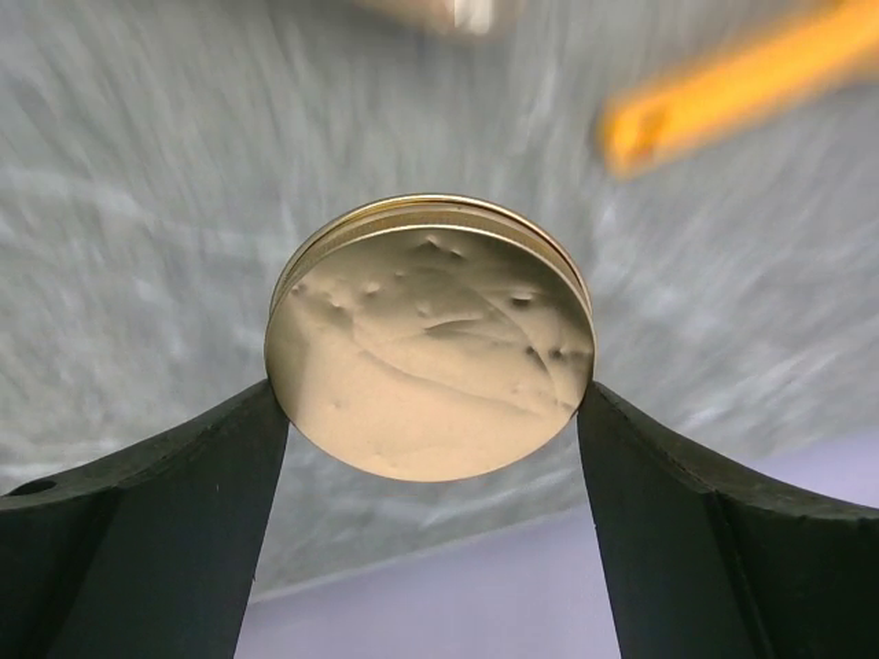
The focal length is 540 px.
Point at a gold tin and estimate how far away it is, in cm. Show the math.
Pixel: (431, 337)
Opposite edges: (267, 338), (594, 338)
Size in the image = 594 - 267 = 327 px
True size ≈ 7.6 cm
Depth = focal length * true size / size in the image = 540 * 7.6 / 327 = 12.6 cm
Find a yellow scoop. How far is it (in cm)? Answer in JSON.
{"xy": [661, 120], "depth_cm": 21.4}
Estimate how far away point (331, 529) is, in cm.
32.6
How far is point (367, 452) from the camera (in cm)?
14.2
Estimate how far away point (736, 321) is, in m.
0.32
